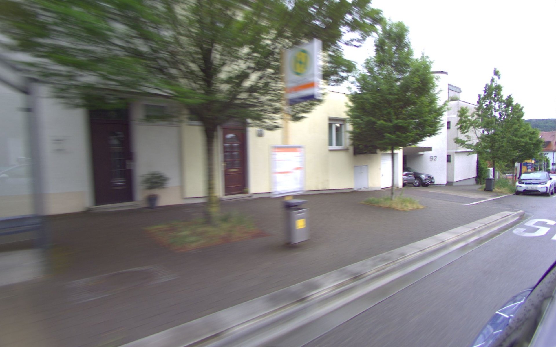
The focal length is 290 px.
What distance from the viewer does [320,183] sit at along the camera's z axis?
13.2m

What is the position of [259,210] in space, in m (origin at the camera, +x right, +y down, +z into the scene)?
(-0.45, 1.15, 8.55)

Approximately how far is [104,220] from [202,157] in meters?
3.55

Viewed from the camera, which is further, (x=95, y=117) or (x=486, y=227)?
(x=95, y=117)

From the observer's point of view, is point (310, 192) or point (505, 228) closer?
point (505, 228)

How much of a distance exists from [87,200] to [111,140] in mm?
1614

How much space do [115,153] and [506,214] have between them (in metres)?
11.7

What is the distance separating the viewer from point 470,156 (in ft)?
88.4

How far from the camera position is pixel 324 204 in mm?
10154

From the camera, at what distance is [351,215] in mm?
8481

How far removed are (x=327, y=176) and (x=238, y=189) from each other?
193 inches

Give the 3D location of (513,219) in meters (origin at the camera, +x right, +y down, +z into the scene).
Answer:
(7.50, 1.48, 9.03)

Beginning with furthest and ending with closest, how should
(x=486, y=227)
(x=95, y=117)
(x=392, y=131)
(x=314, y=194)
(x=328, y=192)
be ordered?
(x=328, y=192) → (x=314, y=194) → (x=392, y=131) → (x=95, y=117) → (x=486, y=227)

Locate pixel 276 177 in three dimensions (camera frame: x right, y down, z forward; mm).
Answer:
(38, 131, 5058)

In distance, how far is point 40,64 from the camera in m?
3.22

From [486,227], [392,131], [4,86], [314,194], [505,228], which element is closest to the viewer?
[4,86]

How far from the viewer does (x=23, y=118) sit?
6.57m

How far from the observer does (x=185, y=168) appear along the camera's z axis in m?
8.98

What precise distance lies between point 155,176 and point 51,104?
2860mm

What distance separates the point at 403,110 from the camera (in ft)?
39.5

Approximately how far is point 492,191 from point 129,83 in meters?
22.3

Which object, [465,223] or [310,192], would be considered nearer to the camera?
[465,223]

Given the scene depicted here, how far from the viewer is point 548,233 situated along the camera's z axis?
7038 millimetres
